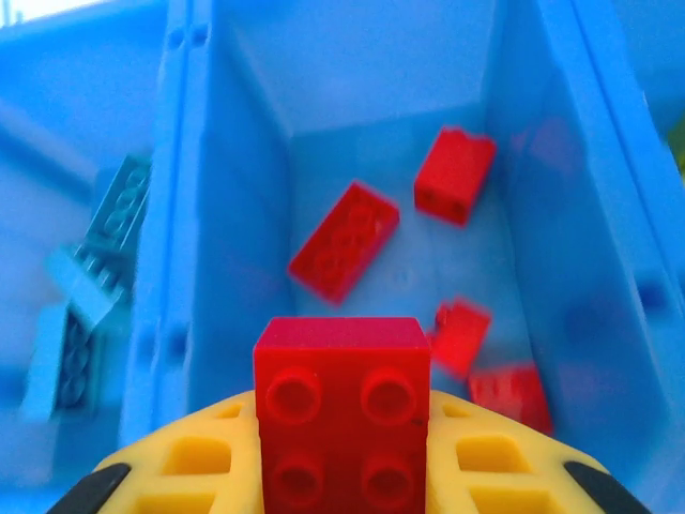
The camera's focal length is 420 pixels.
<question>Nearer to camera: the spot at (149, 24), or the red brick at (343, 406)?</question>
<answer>the red brick at (343, 406)</answer>
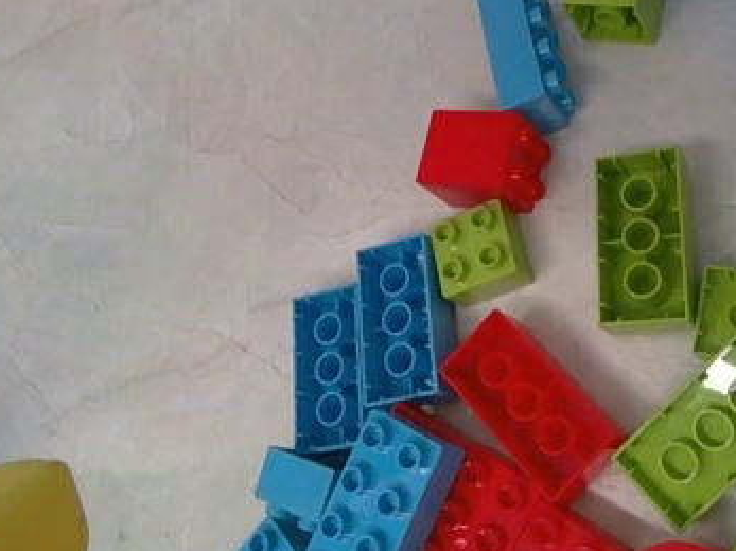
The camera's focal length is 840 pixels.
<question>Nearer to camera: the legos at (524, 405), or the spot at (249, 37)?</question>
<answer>the legos at (524, 405)</answer>
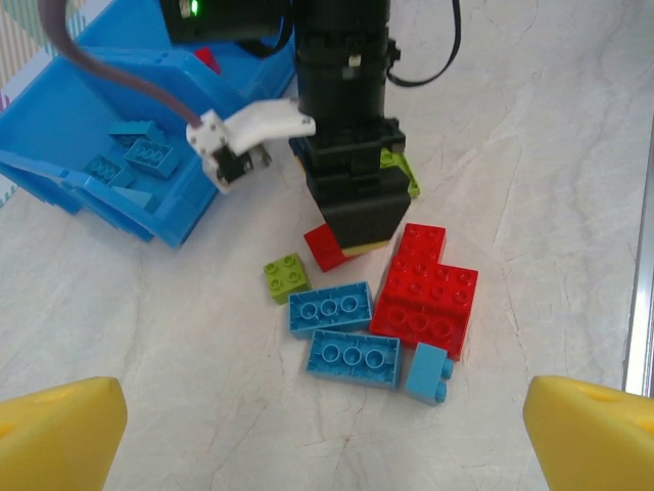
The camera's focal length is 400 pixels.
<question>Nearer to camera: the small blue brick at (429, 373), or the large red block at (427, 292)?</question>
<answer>the small blue brick</answer>
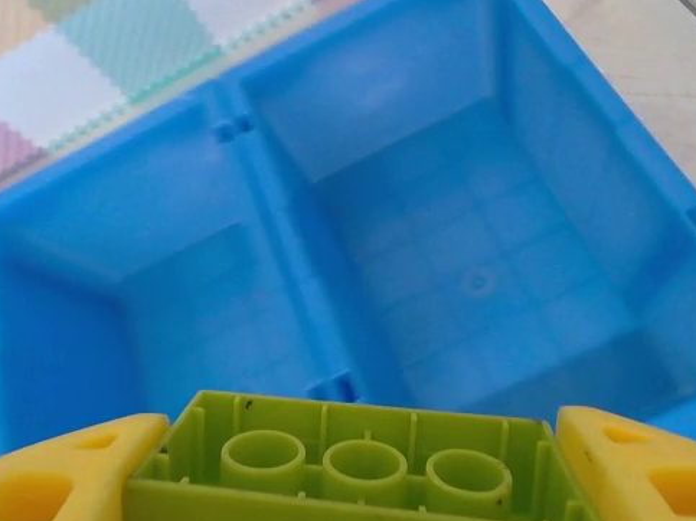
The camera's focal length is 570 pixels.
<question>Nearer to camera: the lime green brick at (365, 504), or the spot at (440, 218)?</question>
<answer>the lime green brick at (365, 504)</answer>
